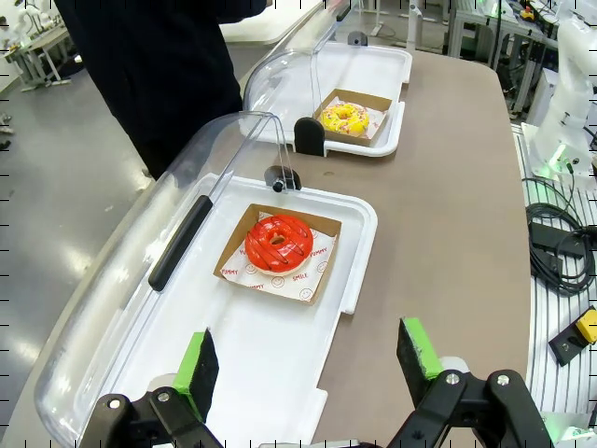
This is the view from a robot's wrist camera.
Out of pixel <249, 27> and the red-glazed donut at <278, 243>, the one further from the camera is pixel <249, 27>.
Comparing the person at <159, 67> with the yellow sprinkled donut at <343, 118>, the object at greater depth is the yellow sprinkled donut.
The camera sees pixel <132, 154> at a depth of 2.16 m.
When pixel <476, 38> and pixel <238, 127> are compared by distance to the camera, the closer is pixel <238, 127>.
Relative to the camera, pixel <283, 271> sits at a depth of 0.44 m.
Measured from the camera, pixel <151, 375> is 0.38 m away.
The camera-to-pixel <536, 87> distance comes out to 1.67 m.
